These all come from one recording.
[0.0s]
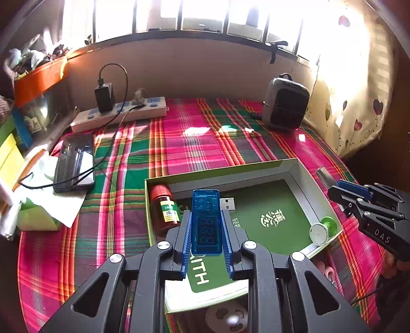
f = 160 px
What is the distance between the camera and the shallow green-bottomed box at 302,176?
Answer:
22.7 cm
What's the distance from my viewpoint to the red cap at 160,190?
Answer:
17.4 cm
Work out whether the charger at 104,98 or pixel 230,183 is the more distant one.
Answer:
the charger at 104,98
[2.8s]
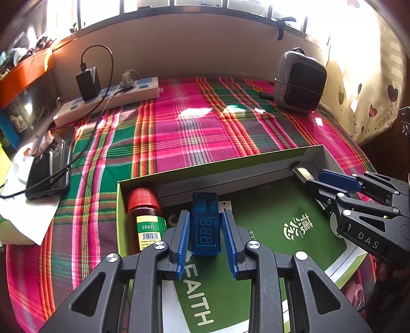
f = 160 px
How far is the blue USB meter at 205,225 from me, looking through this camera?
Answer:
11.8 cm
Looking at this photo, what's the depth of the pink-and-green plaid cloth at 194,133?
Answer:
20.9 cm
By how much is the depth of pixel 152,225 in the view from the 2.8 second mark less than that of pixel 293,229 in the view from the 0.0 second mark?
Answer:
8.5 cm
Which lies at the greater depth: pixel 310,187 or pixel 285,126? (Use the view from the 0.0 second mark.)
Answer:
pixel 285,126
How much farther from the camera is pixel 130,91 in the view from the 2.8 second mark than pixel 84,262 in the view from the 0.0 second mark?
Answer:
12.5 cm
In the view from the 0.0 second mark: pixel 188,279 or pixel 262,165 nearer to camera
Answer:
pixel 188,279
